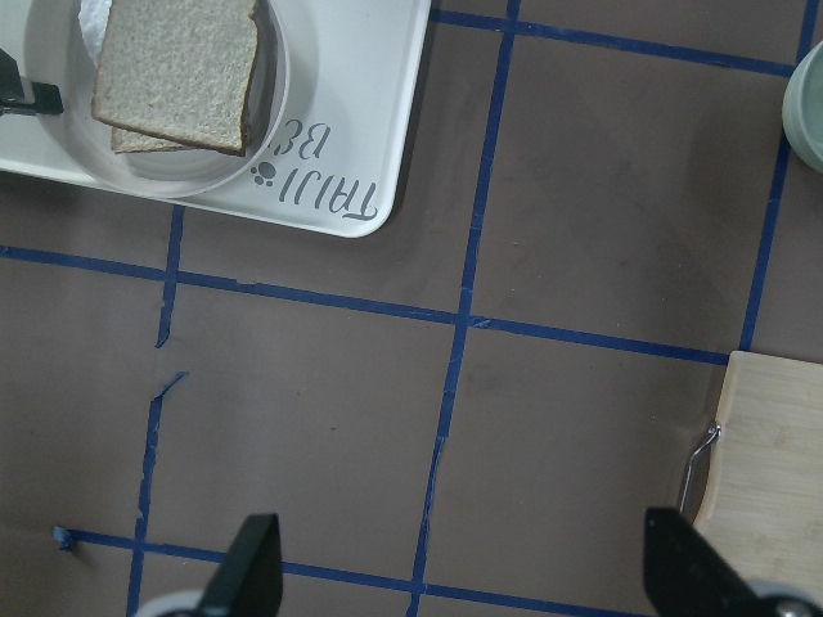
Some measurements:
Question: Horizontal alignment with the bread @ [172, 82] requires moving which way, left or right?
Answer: left

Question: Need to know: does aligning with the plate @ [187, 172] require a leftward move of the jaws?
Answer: Yes.

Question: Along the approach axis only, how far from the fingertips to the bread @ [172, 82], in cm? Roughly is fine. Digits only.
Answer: 29

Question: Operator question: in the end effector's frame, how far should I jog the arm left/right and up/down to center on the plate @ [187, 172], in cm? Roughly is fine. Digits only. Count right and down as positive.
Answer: [-20, -14]

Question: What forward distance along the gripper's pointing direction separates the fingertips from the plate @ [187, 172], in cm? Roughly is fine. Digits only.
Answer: 34

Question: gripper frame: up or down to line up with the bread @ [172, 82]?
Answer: up

